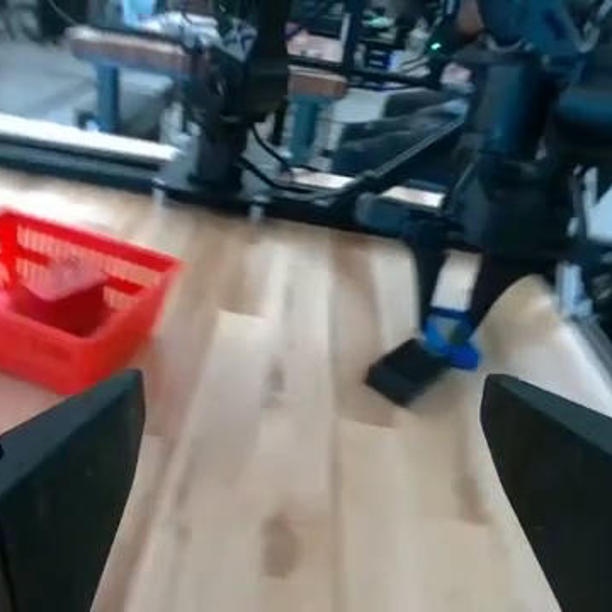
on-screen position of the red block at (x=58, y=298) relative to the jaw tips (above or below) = above
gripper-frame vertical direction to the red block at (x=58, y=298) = down
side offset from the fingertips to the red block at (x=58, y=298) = left 0.133 m
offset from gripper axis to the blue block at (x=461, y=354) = right 0.139 m and down 0.119 m
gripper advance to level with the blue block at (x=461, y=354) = 0.286 m
